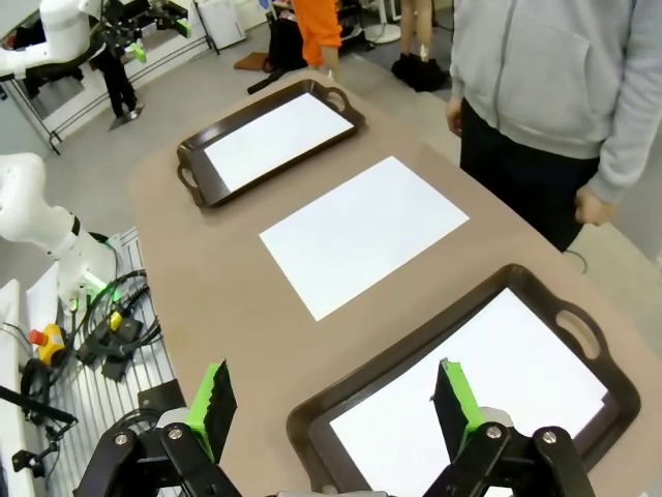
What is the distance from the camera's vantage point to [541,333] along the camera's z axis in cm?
44.2

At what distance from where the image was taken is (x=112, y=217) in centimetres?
220.9

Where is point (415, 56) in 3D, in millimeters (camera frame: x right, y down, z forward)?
(556, -1348, 2203)

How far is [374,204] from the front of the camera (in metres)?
0.636

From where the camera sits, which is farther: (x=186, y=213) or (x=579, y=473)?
(x=186, y=213)

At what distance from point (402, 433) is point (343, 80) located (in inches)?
101.25

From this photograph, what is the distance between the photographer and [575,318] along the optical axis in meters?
0.435

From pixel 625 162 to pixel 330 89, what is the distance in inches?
26.19

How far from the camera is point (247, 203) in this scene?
2.310 ft

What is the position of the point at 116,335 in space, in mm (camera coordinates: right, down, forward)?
(-487, 175, 734)

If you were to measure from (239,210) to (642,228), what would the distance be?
1797 mm

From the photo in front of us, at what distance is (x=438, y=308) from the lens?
505 mm

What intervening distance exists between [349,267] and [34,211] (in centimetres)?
64.4

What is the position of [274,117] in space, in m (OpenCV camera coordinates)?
(-0.138, -0.339, 0.850)

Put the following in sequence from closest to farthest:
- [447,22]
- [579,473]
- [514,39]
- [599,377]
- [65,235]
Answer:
[579,473]
[599,377]
[514,39]
[65,235]
[447,22]

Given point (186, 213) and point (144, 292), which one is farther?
point (144, 292)

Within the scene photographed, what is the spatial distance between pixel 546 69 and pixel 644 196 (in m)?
1.598

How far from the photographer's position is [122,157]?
103.87 inches

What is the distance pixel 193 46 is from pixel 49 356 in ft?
12.786

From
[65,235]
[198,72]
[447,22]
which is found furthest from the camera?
[198,72]

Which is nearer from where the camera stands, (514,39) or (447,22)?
(514,39)

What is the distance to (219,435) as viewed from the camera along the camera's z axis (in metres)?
0.109

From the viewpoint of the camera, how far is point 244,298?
582 millimetres
